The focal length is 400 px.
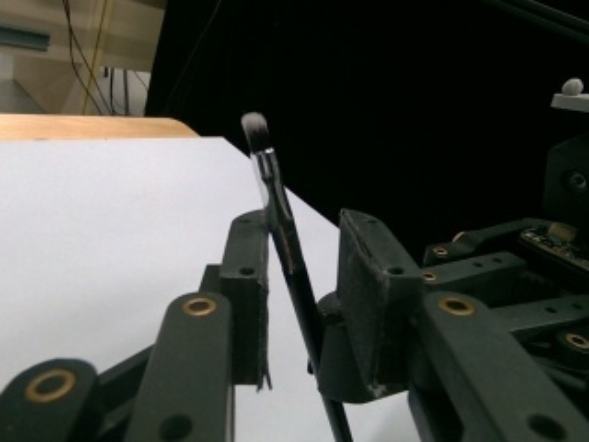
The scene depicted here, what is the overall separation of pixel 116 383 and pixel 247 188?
45.1cm

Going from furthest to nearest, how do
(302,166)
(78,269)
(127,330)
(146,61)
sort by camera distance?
(146,61) → (302,166) → (78,269) → (127,330)

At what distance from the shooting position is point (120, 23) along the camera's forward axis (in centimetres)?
143.5

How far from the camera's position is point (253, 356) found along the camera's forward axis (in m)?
0.075

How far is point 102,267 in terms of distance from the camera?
293mm

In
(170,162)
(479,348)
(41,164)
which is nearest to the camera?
(479,348)

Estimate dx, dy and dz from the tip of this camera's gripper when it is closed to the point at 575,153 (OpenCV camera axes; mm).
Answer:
(99, -32, 36)

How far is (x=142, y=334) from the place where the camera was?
263 mm

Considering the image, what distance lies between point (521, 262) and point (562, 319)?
37 mm

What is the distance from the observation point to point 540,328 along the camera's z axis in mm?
117

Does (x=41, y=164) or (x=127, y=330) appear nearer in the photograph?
(x=127, y=330)

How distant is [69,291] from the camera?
262 mm

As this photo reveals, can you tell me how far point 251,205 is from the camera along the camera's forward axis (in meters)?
0.477

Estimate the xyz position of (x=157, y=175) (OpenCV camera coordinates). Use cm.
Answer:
(-15.4, -5.1, 43.8)

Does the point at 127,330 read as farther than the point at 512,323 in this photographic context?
Yes

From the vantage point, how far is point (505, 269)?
0.150 meters

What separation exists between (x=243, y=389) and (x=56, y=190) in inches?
9.42

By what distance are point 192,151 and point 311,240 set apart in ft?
0.664

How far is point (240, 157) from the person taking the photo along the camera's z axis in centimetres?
58.0

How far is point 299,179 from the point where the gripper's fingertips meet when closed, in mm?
1265

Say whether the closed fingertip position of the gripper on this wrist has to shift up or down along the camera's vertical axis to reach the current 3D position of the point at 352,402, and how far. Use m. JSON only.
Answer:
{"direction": "down", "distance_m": 0.042}

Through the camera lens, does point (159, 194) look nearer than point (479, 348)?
No

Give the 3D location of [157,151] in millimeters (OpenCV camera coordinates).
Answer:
(-170, -85, 482)

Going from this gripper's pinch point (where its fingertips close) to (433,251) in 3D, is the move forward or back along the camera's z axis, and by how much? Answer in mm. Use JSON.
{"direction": "forward", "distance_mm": 45}

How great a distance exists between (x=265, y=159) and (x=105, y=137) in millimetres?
479

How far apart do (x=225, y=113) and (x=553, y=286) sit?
1.520 m

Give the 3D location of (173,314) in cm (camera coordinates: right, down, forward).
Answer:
(-2.1, 1.6, 6.6)
